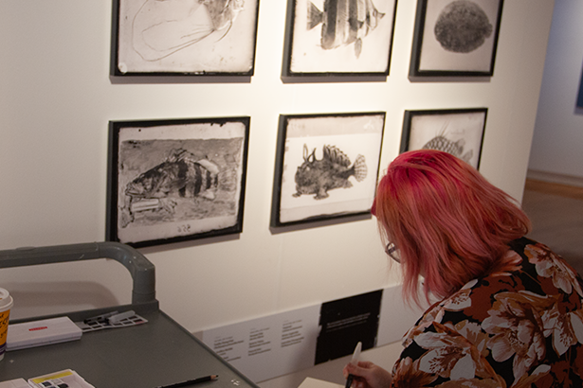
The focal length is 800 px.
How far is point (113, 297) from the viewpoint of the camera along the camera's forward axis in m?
2.22

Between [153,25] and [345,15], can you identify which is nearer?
[153,25]

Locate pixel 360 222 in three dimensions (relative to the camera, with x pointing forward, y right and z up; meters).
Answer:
(2.89, 0.25, -0.11)

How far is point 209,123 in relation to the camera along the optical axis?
2263 millimetres

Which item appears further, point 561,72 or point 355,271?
point 561,72

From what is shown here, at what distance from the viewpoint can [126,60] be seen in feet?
6.70

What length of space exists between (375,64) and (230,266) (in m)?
0.83

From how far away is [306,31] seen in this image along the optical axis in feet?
8.00

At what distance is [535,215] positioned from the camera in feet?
25.9

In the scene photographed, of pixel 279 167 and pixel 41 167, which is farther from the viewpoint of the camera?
pixel 279 167

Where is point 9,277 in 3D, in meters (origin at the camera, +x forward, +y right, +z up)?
(2.00, -0.72, -0.21)

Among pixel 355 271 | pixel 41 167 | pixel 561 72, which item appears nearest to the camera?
pixel 41 167

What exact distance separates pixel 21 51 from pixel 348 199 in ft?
4.19

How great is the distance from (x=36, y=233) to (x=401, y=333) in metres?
1.72

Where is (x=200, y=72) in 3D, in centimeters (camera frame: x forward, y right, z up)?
(220, -25, 33)

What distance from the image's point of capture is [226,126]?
2.30 metres

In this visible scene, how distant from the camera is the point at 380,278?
3.04 meters

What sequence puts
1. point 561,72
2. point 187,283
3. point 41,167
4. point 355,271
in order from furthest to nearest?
point 561,72
point 355,271
point 187,283
point 41,167

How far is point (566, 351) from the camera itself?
1.64 m

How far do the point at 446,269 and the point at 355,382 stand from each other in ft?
2.22

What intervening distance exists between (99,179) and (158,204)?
0.20 metres

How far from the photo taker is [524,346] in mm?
1596

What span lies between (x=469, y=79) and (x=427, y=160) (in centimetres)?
134
